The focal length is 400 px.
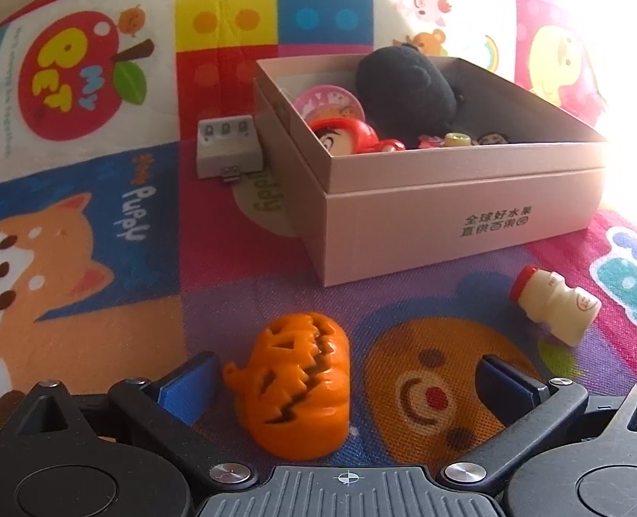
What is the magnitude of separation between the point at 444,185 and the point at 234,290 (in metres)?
0.111

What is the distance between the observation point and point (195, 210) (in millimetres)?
245

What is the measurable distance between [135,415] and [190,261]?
13.7 centimetres

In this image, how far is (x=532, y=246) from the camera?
220 mm

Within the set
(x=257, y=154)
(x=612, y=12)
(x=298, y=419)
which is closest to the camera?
(x=298, y=419)

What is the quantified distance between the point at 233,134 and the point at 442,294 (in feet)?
0.657

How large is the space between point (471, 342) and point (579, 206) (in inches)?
5.11

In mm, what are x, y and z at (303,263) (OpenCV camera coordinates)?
(-8, 3, 207)

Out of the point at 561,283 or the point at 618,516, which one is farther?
the point at 561,283

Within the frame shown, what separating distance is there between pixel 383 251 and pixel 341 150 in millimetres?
65

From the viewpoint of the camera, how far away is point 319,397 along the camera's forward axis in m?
0.116

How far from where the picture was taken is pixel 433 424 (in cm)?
13.8

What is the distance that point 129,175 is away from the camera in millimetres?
282

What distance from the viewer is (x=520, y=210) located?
0.198 m

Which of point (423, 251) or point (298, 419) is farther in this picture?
point (423, 251)

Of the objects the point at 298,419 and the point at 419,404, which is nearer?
the point at 298,419

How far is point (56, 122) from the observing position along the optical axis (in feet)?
0.982

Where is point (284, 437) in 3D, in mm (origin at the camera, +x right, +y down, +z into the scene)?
(-11, 56, 117)

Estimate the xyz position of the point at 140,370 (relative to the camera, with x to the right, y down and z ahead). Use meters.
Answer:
(-0.077, 0.048, 0.155)

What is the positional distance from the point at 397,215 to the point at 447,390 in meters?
0.079

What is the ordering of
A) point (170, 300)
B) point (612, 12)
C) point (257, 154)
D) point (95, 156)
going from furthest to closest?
point (612, 12) > point (95, 156) > point (257, 154) > point (170, 300)

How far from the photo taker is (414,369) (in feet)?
0.519

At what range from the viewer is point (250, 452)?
13.0 centimetres
